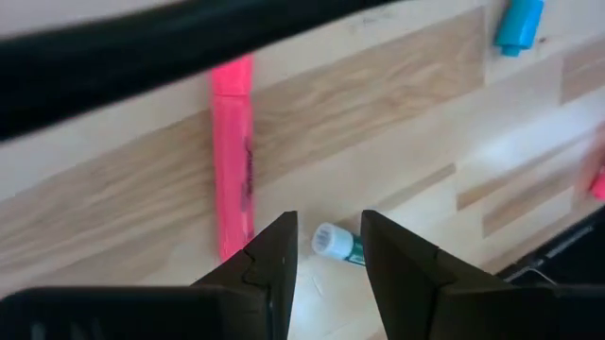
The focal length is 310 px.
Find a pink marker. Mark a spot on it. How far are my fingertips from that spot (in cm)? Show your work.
Where the fingertips would meet: at (332, 226), depth ~ 11.0 cm
Pink marker: at (232, 161), depth ~ 13.3 cm
Ahead = object depth - fingertip depth = 13.3 - 11.0 = 2.3 cm
Right of the fingertips ~ -4.1 cm
Down from the fingertips ~ -2.4 cm
Distance = sqrt(ahead**2 + right**2 + down**2) = sqrt(2.3**2 + (-4.1)**2 + (-2.4)**2) = 5.3 cm
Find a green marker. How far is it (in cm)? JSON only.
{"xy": [336, 242], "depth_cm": 17.4}
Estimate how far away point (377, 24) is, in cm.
14.9
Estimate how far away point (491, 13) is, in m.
0.172
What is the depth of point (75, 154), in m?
0.123
